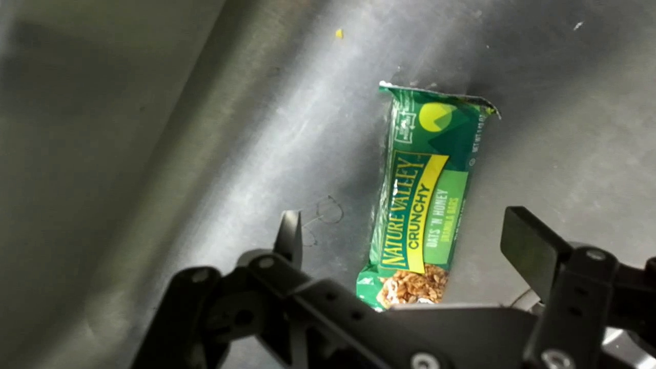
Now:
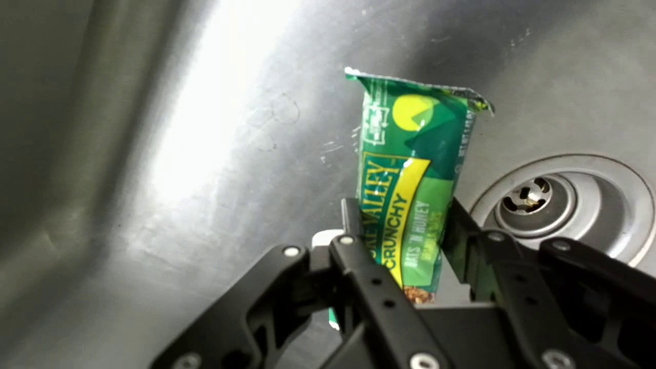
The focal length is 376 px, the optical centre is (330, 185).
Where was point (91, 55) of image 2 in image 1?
[153, 162]
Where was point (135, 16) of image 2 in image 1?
[196, 127]
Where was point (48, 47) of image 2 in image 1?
[121, 166]
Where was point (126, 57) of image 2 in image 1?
[183, 161]
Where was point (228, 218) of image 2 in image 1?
hidden
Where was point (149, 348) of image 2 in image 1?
out of view
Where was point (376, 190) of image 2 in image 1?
moved
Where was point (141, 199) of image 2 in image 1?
hidden
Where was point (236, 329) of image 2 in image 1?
on the gripper
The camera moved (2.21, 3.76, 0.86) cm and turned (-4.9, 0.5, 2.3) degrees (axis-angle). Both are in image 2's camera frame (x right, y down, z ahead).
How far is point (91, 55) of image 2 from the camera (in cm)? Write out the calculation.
In image 1: (153, 162)
Lens distortion: small
Corrected for the turn = (153, 162) rotated by (4.9, -0.5, -2.3) degrees = (146, 137)
Shift in y = 137 - 55 = 82 px
Pixels from centre = 137 - 185 = -48 px
Depth = (focal length * move down - pixels from centre * move ahead) / shift = (376 * 3.76 - (-48) * 0.86) / 82 = (1413.76 - (-41.28)) / 82 = 1455.04 / 82 = 17.7 cm
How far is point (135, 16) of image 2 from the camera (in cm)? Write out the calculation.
In image 1: (196, 127)
Lens distortion: small
Corrected for the turn = (196, 127) rotated by (4.9, -0.5, -2.3) degrees = (187, 99)
Shift in y = 99 - 16 = 83 px
Pixels from centre = 99 - 185 = -86 px
Depth = (focal length * move down - pixels from centre * move ahead) / shift = (376 * 3.76 - (-86) * 0.86) / 83 = (1413.76 - (-73.96)) / 83 = 1487.72 / 83 = 17.9 cm
